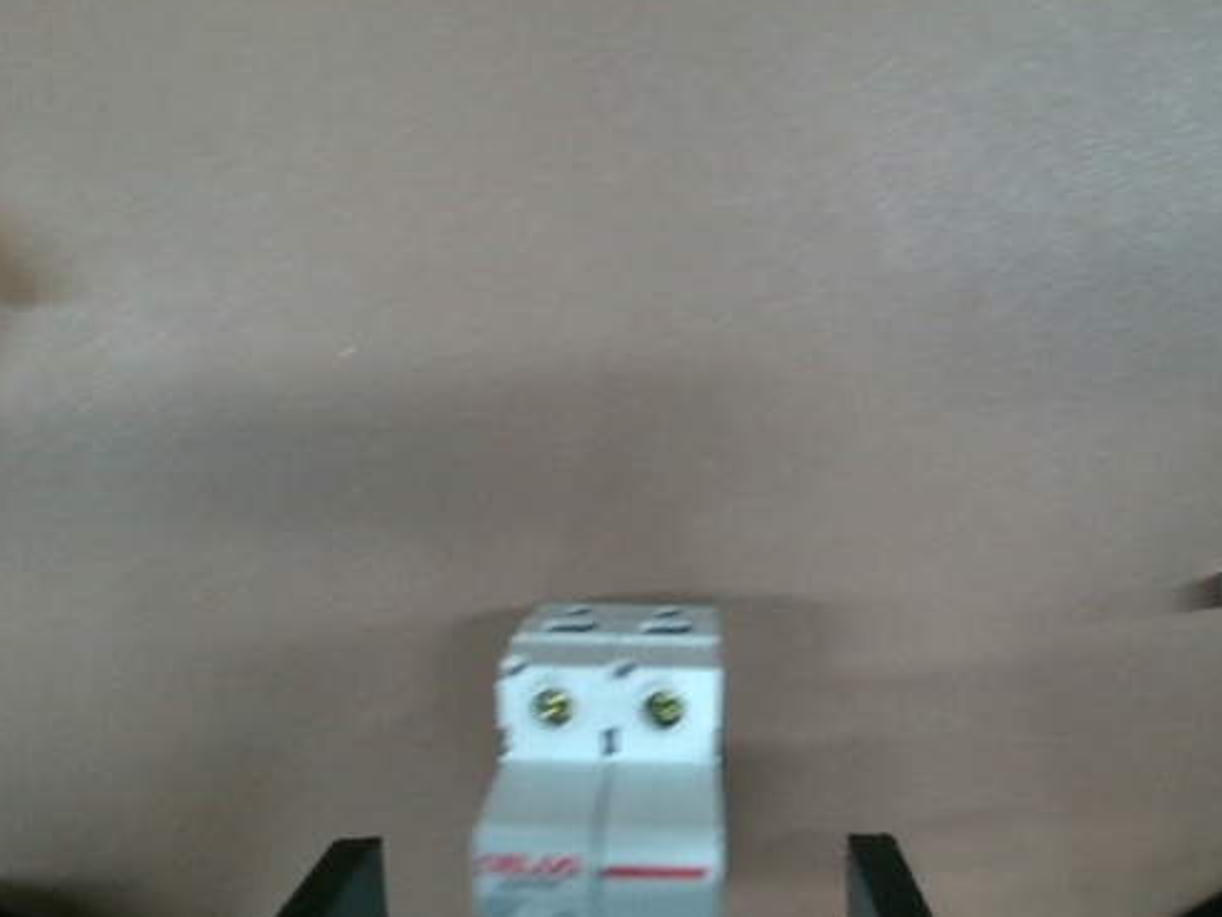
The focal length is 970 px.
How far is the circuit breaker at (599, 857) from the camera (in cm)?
13.9
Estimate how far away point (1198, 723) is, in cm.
19.9
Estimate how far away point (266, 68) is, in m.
0.178
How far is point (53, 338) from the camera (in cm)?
18.9
